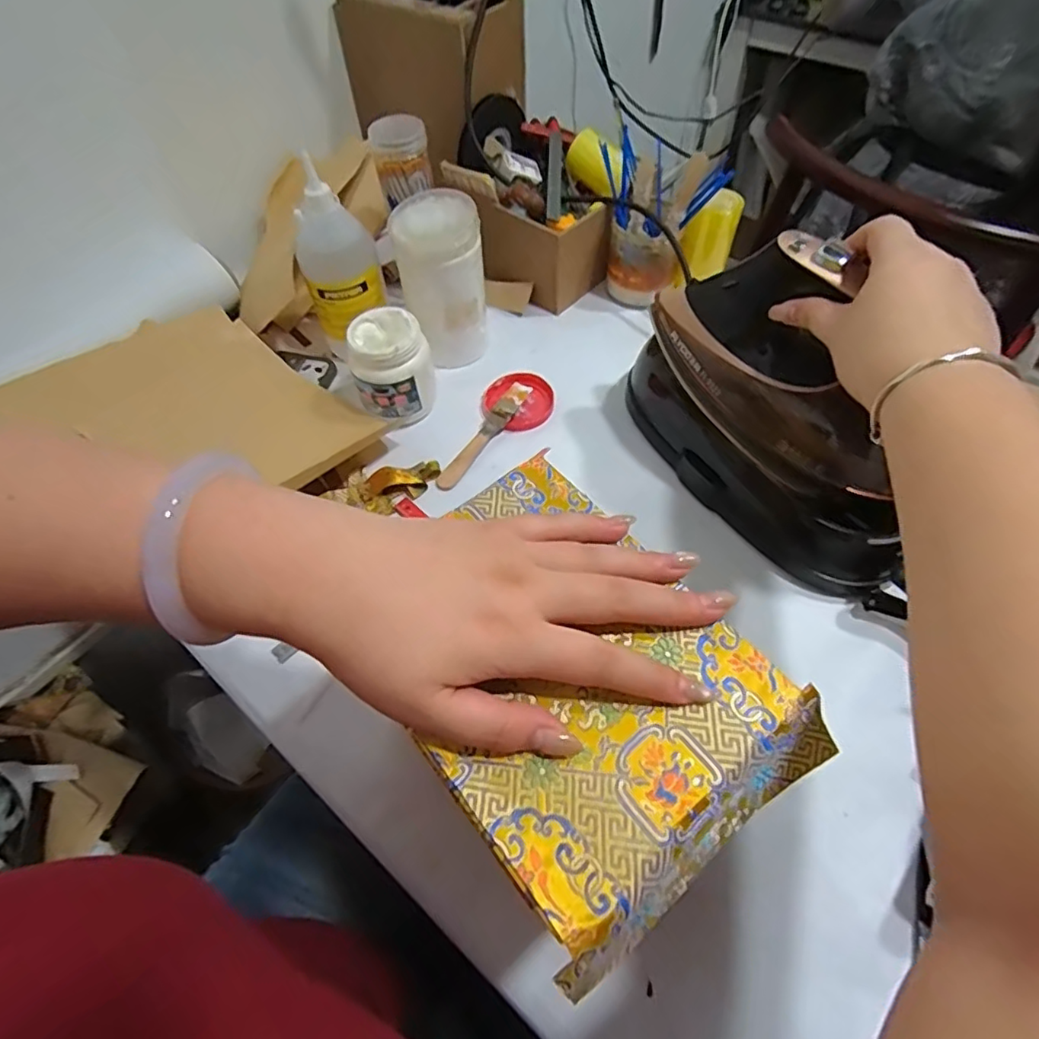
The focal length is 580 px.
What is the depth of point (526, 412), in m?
0.59
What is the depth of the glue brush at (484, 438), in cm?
57.4
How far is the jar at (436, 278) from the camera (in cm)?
59.7
